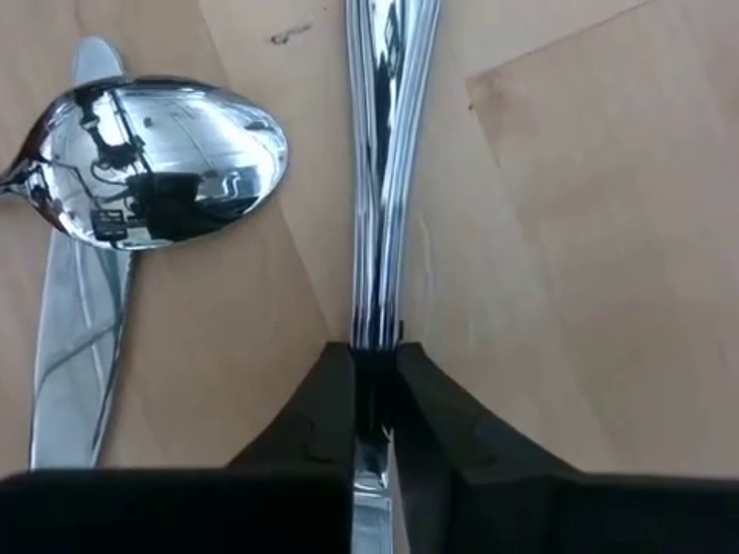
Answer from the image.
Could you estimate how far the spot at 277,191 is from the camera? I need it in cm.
8.2
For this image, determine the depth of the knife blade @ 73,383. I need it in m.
0.085
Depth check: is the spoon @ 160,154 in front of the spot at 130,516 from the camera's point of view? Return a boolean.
False
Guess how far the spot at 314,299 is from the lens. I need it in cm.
8.5
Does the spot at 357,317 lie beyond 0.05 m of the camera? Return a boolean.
True
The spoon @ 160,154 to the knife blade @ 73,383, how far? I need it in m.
0.045
